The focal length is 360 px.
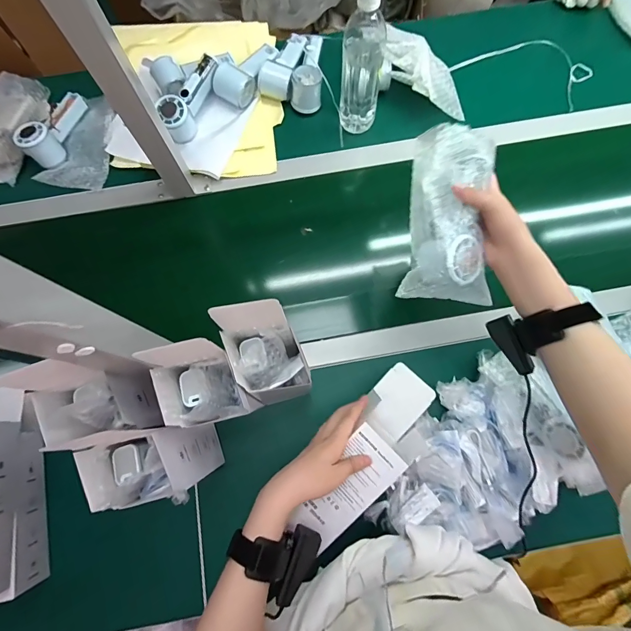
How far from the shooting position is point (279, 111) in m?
0.680

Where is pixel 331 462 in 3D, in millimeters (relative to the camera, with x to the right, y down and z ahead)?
(18, 164, 399)

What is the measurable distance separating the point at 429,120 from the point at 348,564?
70.2cm

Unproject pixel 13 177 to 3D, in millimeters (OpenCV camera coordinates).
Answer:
(-551, -251, 654)

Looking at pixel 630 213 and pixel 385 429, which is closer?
pixel 385 429

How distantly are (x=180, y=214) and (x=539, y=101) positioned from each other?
76.5cm

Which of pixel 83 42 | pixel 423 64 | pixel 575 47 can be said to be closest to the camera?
pixel 83 42

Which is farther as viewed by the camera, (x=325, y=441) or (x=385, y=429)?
(x=385, y=429)

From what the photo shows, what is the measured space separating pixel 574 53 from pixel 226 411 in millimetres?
1055

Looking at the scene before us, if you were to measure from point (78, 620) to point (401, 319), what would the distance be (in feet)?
2.315

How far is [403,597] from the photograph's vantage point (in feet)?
1.142

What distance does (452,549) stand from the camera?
1.320 ft

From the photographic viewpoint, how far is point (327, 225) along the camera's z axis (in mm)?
1218

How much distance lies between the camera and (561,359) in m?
0.366

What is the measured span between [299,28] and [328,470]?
53.15 inches

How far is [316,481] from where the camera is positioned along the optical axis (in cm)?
39.0

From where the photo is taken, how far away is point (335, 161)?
65.8cm

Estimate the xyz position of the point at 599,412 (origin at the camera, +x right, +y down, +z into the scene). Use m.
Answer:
(0.268, 0.091, 0.338)

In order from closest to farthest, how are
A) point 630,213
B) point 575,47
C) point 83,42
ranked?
point 83,42, point 575,47, point 630,213

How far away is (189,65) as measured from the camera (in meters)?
0.656

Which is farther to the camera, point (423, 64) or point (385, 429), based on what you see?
point (423, 64)

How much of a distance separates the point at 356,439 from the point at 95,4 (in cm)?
54.4

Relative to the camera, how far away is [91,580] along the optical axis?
1.570 ft
